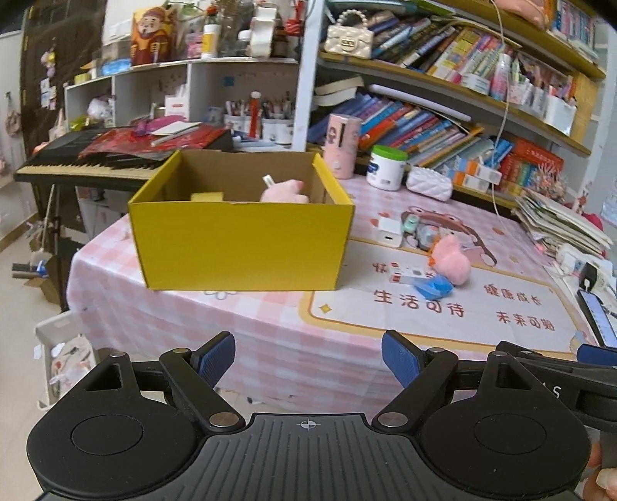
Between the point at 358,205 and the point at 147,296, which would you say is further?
the point at 358,205

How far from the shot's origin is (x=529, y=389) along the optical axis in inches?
2.57

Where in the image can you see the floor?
(19,301)

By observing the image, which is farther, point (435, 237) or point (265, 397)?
point (435, 237)

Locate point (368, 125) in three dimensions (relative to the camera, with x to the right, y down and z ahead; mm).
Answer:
(176, -422, 778)

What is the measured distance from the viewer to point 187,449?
0.155 feet

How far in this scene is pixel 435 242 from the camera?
0.454 m

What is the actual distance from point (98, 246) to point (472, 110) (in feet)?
3.399

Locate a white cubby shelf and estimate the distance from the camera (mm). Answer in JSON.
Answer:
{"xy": [193, 85], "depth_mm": 784}

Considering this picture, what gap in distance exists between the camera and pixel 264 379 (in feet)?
1.221

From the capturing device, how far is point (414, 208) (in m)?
0.639

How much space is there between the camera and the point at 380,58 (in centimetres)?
63.9

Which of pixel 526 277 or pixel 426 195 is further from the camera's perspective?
pixel 426 195

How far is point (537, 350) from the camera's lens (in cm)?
31.1

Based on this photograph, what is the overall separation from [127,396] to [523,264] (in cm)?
69.2

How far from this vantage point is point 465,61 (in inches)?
23.20

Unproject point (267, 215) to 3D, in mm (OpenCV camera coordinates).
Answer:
(-43, -51, 286)

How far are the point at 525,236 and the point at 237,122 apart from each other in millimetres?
1013

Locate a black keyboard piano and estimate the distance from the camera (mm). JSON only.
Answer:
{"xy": [74, 159], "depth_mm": 680}

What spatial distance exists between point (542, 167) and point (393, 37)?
614mm

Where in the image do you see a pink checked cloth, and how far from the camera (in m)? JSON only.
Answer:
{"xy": [270, 339], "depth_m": 0.323}
